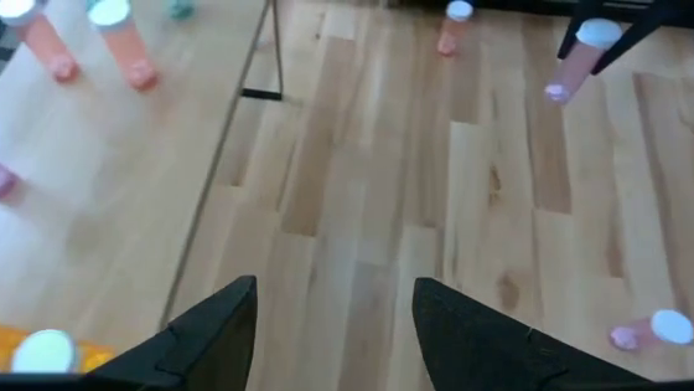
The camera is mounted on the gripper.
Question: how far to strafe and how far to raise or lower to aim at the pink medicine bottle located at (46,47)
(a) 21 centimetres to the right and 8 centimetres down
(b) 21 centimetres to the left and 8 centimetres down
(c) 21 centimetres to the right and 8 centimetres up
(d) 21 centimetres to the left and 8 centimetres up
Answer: d

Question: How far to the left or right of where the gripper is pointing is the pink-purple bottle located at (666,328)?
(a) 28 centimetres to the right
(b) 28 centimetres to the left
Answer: a

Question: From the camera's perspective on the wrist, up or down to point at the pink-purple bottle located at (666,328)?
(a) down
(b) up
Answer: a

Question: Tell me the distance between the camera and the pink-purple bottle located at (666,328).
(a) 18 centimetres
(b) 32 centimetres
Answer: b

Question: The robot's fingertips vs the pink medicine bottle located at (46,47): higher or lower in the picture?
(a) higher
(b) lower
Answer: b

